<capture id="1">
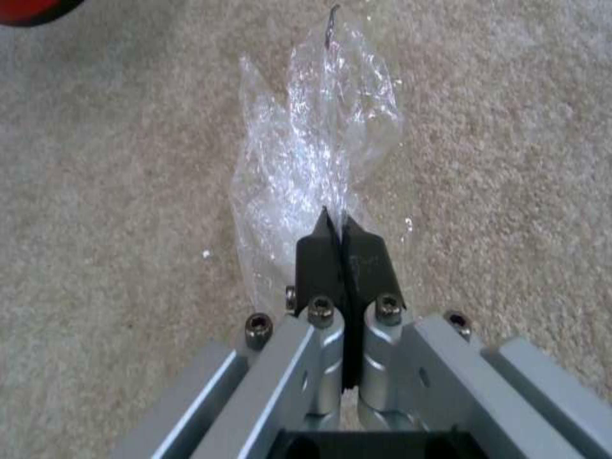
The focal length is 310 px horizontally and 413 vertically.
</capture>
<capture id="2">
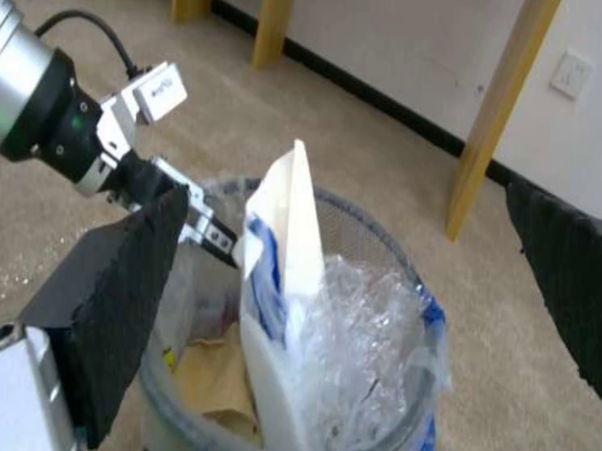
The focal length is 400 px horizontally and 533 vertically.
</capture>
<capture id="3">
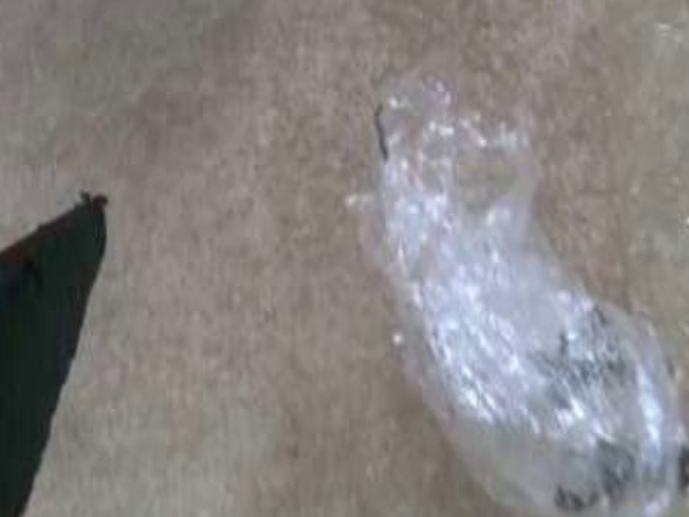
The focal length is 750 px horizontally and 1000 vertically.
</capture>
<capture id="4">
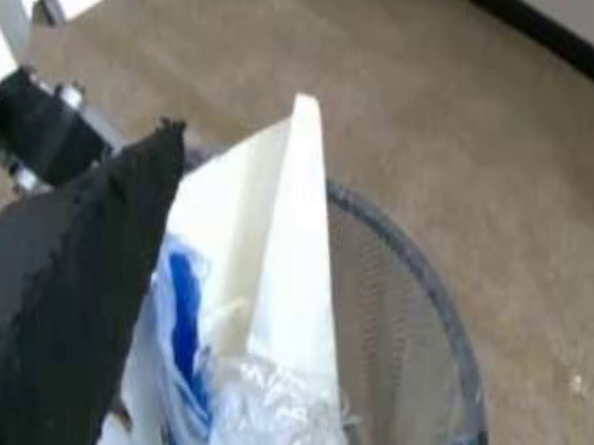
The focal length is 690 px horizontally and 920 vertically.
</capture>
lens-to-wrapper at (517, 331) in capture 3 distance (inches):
8.5
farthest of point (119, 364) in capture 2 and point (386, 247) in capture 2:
point (386, 247) in capture 2
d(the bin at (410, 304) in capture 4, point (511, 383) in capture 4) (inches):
17.4
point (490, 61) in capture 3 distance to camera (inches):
13.6
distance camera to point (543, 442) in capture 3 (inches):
8.0
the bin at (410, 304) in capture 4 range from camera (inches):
13.7
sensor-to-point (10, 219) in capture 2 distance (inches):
24.3
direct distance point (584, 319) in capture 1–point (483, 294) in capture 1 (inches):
1.9
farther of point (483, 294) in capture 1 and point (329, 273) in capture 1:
point (483, 294) in capture 1
